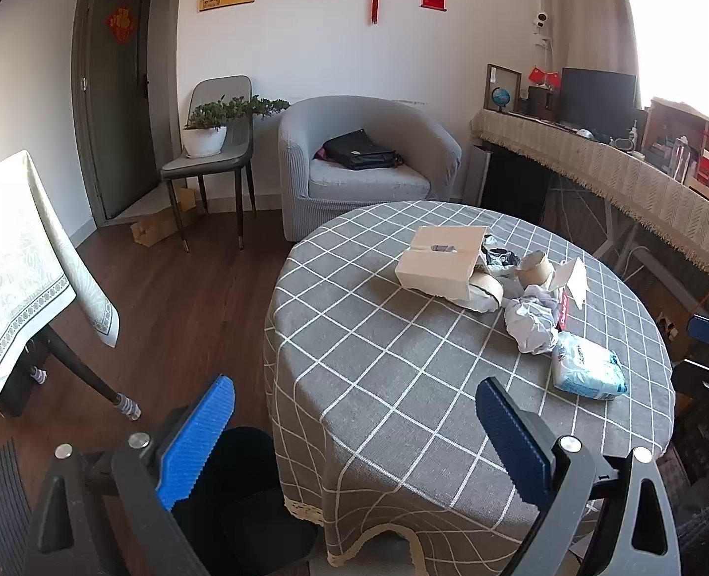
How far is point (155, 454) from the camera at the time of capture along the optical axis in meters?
0.058

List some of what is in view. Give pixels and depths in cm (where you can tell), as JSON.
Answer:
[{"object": "brown tape roll", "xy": [536, 266], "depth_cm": 25.9}, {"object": "open cardboard box", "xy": [442, 266], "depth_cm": 25.3}, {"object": "black bin", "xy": [246, 499]}, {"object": "long counter", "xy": [628, 182]}, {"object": "potted plant", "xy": [206, 132], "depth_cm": 111.7}, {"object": "grey armchair", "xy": [365, 162], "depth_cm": 121.7}]

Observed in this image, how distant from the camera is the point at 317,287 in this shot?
289mm

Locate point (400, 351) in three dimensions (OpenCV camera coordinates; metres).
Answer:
(0.035, 0.049, 0.230)

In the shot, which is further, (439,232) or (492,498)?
(439,232)

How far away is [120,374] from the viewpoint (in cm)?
73.6

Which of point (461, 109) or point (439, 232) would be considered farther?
point (461, 109)

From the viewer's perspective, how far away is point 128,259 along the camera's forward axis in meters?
1.283

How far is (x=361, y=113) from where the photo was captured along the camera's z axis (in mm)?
1395

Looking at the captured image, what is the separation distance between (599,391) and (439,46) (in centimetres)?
179.2

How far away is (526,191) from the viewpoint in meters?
1.481

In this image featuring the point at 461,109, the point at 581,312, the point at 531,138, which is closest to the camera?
the point at 581,312

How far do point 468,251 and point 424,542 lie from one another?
8.93 inches

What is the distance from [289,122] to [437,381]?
114.6 centimetres

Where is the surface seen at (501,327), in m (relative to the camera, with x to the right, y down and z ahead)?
(0.134, 0.036, 0.254)

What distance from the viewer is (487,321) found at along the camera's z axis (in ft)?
0.854

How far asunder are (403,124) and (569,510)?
4.942 feet

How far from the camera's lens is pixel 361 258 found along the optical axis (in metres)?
0.336
